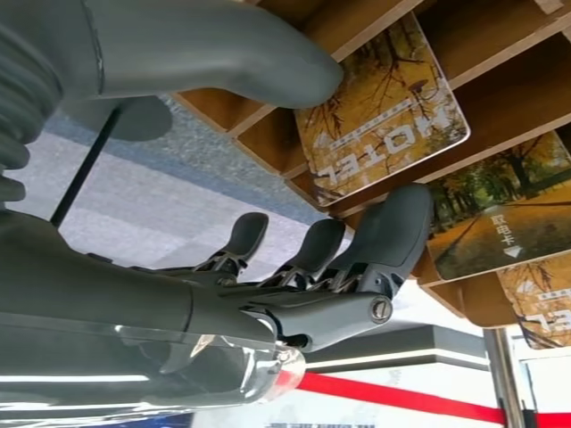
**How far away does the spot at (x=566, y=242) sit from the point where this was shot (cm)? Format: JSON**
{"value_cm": 11.1}

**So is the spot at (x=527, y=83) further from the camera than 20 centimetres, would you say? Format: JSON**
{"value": false}

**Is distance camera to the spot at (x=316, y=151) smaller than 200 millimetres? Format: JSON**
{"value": true}

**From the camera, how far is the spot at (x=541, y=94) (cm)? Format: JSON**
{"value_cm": 11.1}

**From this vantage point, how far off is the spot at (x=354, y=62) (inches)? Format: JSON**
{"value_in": 5.2}

